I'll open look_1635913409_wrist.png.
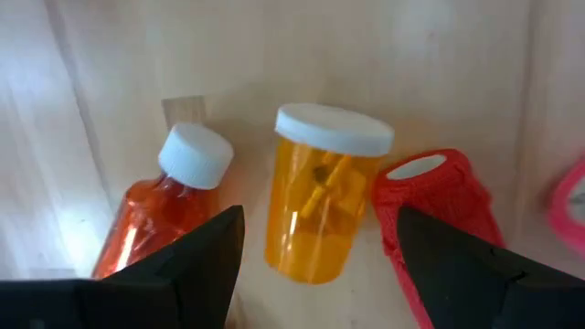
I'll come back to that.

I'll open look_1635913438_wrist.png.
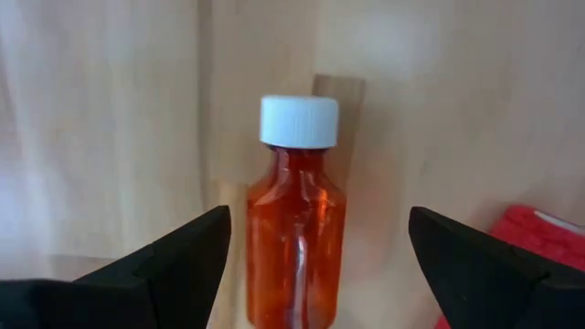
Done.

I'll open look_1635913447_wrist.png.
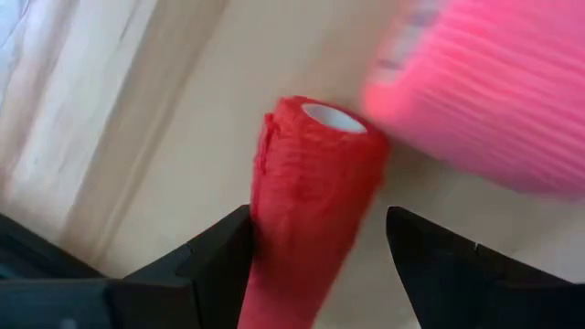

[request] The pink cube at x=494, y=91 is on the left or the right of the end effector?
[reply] The pink cube at x=494, y=91? right.
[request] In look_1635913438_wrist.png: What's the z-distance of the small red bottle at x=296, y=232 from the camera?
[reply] Close to 4.4 in.
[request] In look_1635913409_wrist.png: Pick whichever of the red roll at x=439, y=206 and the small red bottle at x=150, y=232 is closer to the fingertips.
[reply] Pretty sure it's the red roll.
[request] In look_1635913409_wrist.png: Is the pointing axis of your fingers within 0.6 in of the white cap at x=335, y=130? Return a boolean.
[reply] false
